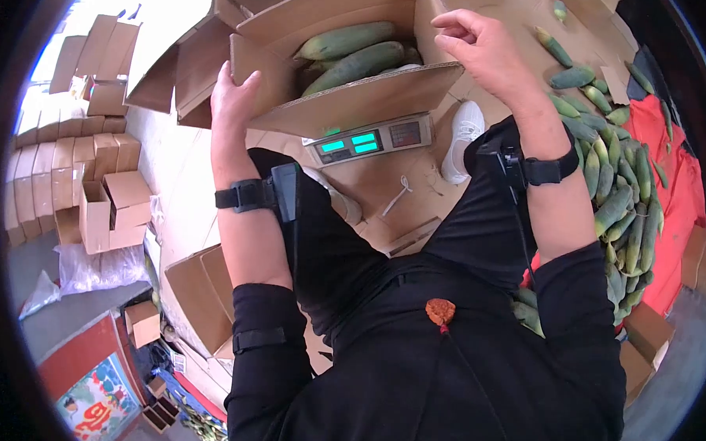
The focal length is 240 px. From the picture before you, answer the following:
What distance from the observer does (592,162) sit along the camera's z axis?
0.456 m

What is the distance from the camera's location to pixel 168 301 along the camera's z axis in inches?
47.17

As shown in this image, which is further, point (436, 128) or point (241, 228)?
point (436, 128)

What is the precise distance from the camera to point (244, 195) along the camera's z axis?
0.836 feet

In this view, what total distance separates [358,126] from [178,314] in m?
1.587

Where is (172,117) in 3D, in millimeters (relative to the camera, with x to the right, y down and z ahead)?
(-931, -512, 889)

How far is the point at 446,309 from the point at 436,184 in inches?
18.65

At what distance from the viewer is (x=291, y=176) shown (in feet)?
0.924

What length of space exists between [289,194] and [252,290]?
0.123 meters

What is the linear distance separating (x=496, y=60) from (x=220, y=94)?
1.002ft

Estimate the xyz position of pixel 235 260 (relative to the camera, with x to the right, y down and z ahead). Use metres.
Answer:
(-0.143, 0.047, 0.266)

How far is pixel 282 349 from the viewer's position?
0.688 feet

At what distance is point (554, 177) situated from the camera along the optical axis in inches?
6.05

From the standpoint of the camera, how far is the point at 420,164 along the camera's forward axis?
0.651 meters

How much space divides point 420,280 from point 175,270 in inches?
27.48

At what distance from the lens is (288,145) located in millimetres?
724

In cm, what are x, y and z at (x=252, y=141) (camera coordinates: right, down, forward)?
(-32.7, -25.1, 70.3)

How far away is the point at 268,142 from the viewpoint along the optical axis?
71.0cm

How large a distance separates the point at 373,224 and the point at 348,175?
16.3 cm
